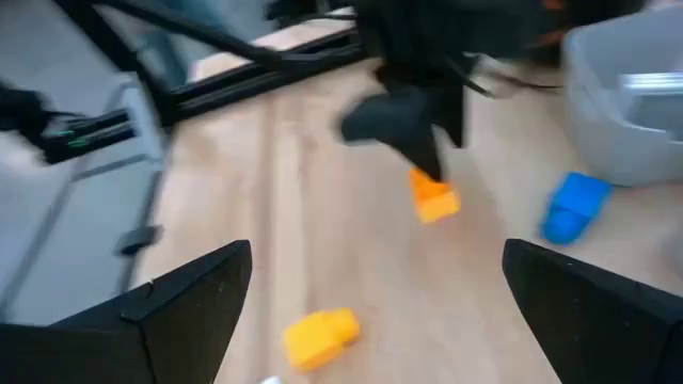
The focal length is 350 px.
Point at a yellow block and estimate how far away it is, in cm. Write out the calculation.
Position in the image: (438, 198)
Opposite edges: (414, 197), (451, 188)
Size in the image = √((451 - 414)² + (197 - 188)²) = 38 px
Actual size ≈ 3.0 cm
Depth = focal length · actual size / size in the image = 350 · 3.0 / 38 = 27.6 cm
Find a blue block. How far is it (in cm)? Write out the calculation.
Position in the image: (580, 197)
Opposite edges: (557, 242), (590, 177)
Size in the image = √((590 - 557)² + (242 - 177)²) = 73 px
Actual size ≈ 6.1 cm
Depth = focal length · actual size / size in the image = 350 · 6.1 / 73 = 29.2 cm
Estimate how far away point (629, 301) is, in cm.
6.4
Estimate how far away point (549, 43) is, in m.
0.380
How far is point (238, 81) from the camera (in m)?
0.583
